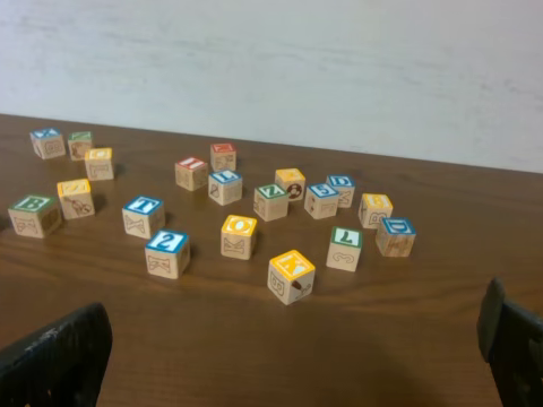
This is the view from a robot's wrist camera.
Question: Asked which side of the big red-framed cube at pixel column 190, row 169 the yellow-topped cube at pixel column 291, row 270 is on, which answer would be a lie, right or left?
Answer: Left

Question: Packing a shelf left to right in the order shown in the photo, does the big red-framed cube at pixel column 190, row 169 go in before or after the yellow-topped cube at pixel column 291, row 270?
Answer: Before

Question: In top-left-origin pixel coordinates, is the y of the big red-framed cube at pixel column 190, row 169 minus the y of the yellow-topped cube at pixel column 291, row 270 negative or positive?
Answer: Negative

